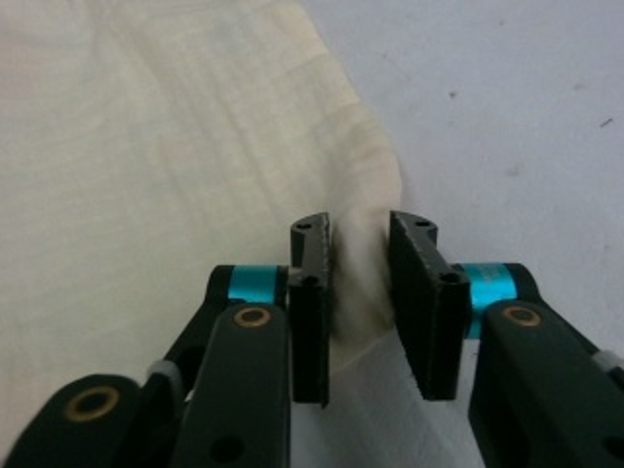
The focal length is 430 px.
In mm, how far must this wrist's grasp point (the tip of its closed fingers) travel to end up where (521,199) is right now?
50

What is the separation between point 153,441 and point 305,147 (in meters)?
0.093

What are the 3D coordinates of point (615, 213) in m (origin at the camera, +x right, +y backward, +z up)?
(0.079, -0.109, 0.005)

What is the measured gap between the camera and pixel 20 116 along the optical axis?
5.93 inches

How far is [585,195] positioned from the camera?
0.368 ft

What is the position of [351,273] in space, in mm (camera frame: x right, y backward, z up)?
(9, -93, -9)

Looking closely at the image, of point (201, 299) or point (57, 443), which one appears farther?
point (201, 299)

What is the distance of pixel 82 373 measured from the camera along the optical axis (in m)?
0.110

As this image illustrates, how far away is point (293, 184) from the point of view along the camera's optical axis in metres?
0.124

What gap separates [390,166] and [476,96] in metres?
0.045

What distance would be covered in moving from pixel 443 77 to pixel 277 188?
64mm

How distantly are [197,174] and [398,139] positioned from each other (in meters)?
0.062

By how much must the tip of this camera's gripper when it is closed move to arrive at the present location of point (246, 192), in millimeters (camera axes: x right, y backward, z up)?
(-29, -13, 19)

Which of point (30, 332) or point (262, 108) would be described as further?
point (262, 108)

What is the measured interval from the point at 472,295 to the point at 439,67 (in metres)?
0.090

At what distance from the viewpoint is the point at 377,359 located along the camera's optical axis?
3.65 inches

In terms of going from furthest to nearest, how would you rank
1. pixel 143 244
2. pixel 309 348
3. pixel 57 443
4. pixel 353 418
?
pixel 143 244
pixel 353 418
pixel 309 348
pixel 57 443

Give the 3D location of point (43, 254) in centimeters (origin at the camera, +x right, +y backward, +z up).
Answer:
(-8.0, -12.6, -0.6)

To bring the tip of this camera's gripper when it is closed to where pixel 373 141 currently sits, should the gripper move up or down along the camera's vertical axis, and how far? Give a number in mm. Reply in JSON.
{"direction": "up", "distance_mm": 31}

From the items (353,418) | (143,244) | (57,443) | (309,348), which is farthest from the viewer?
(143,244)

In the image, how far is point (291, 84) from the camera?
0.140 m

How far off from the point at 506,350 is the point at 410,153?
76 millimetres

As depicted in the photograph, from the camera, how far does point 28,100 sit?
0.504 ft

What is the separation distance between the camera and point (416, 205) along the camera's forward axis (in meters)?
0.111

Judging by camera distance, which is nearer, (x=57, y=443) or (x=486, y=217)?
(x=57, y=443)

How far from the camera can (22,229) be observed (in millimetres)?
131

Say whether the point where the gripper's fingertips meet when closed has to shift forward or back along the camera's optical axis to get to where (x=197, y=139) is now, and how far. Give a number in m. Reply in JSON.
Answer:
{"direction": "forward", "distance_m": 0.024}
